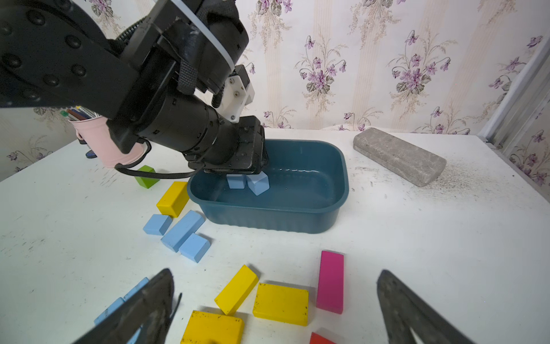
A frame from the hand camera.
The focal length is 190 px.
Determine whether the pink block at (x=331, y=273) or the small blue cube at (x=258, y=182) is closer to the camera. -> The pink block.
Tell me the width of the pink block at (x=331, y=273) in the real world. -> About 2.8cm.
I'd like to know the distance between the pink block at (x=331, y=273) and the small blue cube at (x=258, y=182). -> About 18.2cm.
